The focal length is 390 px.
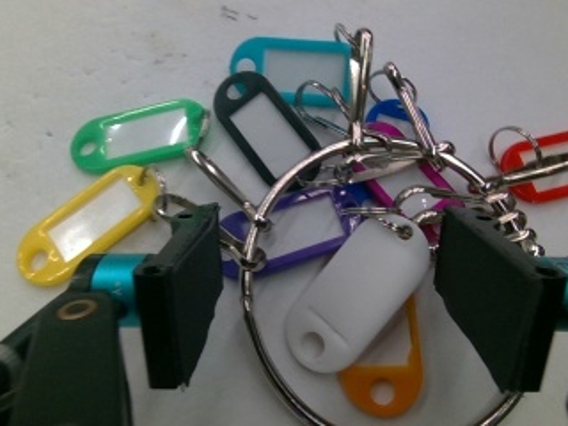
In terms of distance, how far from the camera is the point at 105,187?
125 mm

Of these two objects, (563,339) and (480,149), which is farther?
(480,149)

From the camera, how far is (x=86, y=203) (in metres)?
0.124

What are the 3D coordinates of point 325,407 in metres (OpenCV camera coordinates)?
(0.011, 0.053, 0.104)

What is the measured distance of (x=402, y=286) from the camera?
3.97 inches

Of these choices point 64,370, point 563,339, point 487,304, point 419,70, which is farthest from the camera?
point 419,70

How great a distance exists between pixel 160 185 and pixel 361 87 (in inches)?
2.75

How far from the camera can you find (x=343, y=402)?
104 millimetres

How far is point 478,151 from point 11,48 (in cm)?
18.1

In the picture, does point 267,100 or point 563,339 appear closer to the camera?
point 563,339

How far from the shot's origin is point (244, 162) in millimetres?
130

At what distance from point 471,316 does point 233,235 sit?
67mm

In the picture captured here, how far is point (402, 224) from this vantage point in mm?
104

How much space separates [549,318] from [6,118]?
173mm

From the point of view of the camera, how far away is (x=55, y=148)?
0.447ft

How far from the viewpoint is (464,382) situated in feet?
0.342

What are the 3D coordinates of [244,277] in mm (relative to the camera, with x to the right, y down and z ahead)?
(-11, 18, 109)
